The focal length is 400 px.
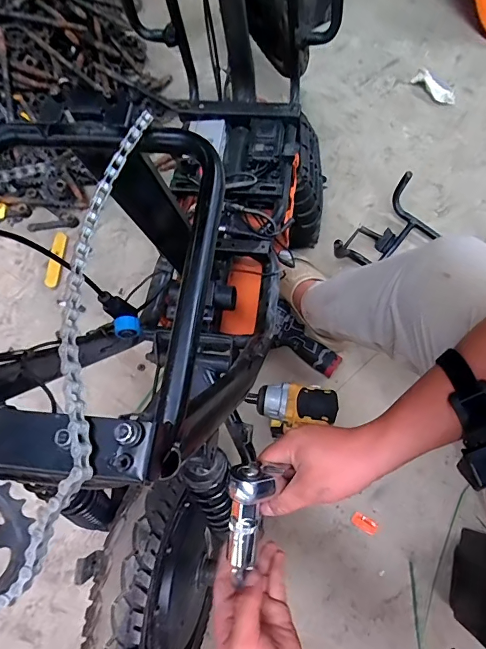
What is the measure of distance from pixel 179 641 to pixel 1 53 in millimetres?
1241

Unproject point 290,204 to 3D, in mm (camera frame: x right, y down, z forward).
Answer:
(98, -218, 765)

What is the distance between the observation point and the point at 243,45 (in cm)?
71.2

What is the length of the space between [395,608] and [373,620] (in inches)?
1.86

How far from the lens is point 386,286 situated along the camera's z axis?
526mm

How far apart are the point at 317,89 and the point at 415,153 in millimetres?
304

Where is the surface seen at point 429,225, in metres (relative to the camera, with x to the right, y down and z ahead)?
(0.467, -0.237, 0.957)

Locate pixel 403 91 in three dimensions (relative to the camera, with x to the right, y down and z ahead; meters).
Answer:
(0.440, -0.614, 1.078)

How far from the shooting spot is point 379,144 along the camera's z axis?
3.446 ft

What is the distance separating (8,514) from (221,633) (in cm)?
24.3

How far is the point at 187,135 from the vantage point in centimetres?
34.0

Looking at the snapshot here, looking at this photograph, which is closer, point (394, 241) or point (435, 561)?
point (435, 561)

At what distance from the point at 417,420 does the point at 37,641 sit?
31.71 inches

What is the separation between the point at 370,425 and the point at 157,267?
486 mm

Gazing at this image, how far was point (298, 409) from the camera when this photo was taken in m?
0.597

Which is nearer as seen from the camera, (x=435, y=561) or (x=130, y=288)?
(x=435, y=561)

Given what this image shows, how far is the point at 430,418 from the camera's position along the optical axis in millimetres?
329

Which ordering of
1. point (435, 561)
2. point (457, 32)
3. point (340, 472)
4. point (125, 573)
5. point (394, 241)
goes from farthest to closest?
point (457, 32) > point (394, 241) > point (435, 561) > point (125, 573) > point (340, 472)

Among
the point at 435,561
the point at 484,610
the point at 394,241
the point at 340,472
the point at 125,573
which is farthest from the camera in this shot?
the point at 394,241

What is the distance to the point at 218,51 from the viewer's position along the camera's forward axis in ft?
2.417

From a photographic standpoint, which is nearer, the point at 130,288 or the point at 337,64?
the point at 130,288

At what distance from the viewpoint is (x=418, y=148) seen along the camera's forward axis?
1.039 meters

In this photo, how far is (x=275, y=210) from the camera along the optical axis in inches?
28.72
